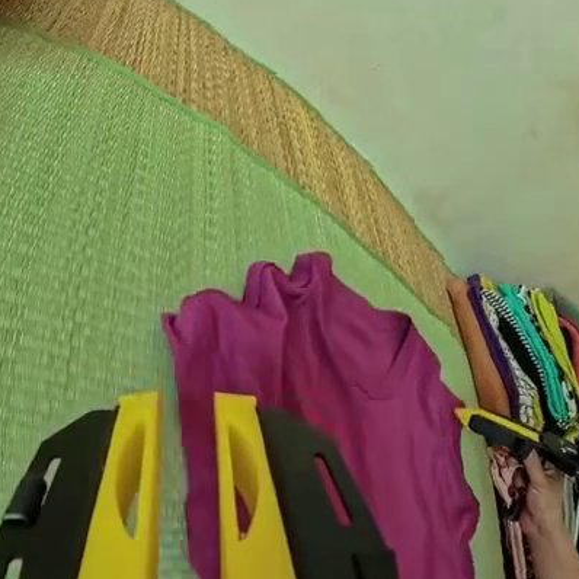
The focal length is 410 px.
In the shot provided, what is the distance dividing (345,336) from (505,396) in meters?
0.713

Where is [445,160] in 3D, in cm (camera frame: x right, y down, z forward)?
(36.9, -31.1, 95.1)

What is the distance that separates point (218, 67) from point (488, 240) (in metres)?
0.941

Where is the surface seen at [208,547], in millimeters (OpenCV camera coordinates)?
(-42, 147, 201)

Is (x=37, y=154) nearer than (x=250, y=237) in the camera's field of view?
Yes

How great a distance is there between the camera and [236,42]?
0.669 m

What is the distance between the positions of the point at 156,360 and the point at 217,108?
0.360 m

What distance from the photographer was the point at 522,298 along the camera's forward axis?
105.6 centimetres

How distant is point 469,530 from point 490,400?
0.442 meters

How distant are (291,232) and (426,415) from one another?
0.345m

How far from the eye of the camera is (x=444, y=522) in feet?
1.743

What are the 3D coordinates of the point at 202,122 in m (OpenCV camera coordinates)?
(-0.086, -0.188, 0.444)

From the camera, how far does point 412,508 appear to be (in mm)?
464

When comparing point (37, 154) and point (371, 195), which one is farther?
point (371, 195)

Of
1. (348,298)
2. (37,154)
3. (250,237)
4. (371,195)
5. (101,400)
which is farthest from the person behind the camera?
(371,195)

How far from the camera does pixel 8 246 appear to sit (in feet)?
0.670

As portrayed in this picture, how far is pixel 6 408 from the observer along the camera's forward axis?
16.3 cm

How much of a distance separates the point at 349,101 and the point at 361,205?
226 millimetres

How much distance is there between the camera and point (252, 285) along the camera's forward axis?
0.346 m

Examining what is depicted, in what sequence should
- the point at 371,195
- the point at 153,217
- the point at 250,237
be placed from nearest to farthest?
the point at 153,217 → the point at 250,237 → the point at 371,195

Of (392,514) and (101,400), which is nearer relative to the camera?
(101,400)

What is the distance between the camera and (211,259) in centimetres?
34.7

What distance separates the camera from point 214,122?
462 millimetres
